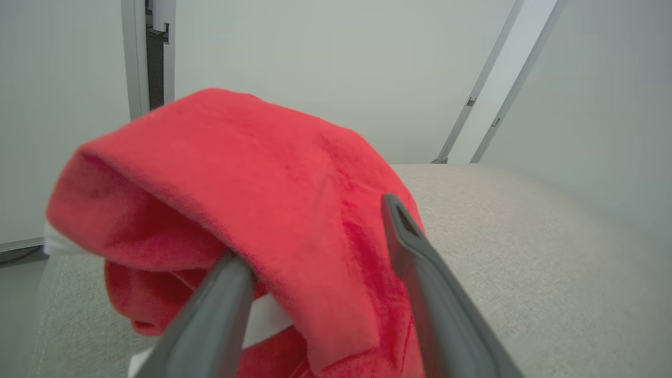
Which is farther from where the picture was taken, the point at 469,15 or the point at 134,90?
the point at 469,15

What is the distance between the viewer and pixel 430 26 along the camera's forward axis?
75.6 centimetres

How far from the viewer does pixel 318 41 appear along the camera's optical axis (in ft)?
1.94

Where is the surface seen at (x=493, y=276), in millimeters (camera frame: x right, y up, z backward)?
(171, -96, -270)

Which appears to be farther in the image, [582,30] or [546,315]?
[582,30]

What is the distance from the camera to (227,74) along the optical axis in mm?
524

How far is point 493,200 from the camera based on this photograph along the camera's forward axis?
0.44 m

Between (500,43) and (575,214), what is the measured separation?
835mm

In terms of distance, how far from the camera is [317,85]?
2.147 ft

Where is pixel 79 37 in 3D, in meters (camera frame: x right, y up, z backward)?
(-0.390, 0.230, -0.369)

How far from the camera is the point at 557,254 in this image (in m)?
0.34

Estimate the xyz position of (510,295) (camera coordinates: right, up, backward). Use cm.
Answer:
(17.9, -11.0, -25.3)

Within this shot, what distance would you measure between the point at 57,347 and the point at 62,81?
0.43 m

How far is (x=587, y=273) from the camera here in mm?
323

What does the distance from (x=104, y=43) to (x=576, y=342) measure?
0.72 meters

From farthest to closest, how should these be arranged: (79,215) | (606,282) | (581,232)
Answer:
(581,232)
(606,282)
(79,215)

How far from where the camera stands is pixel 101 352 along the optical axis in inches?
6.06

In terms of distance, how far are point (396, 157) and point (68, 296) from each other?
3.243 ft

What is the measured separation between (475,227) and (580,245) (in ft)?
0.65

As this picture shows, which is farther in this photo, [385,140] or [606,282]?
[385,140]

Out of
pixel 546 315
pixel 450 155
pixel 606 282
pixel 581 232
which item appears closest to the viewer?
pixel 546 315

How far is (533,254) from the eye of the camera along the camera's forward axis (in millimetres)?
326

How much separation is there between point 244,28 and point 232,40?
0.03 m
